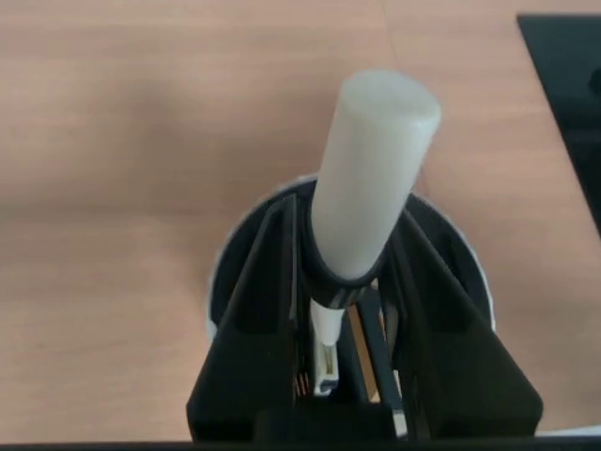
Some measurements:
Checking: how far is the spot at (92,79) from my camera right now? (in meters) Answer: The camera is 0.429 meters from the spot at (92,79).
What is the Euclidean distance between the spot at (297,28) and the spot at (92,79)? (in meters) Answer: Roughly 0.234 meters.
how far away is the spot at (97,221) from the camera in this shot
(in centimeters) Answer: That's 38.5 centimeters.
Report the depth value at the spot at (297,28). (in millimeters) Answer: Maybe 478 millimeters.
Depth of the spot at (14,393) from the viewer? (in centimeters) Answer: 33.8 centimeters, roughly.
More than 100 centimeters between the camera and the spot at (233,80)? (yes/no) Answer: No
